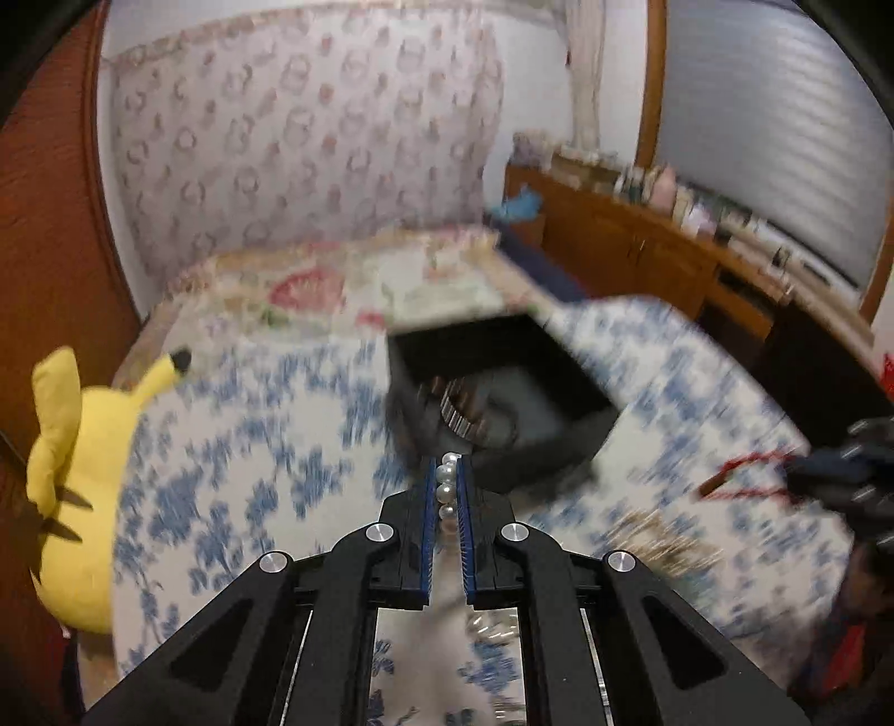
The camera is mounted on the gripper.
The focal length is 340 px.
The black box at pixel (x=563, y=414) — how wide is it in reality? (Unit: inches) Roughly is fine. 6 in.
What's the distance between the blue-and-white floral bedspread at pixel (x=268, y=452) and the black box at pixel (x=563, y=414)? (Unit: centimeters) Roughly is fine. 23 cm.
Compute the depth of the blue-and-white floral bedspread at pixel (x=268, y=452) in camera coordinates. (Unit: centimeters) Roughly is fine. 23 cm.
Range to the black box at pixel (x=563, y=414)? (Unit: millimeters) 266 mm.
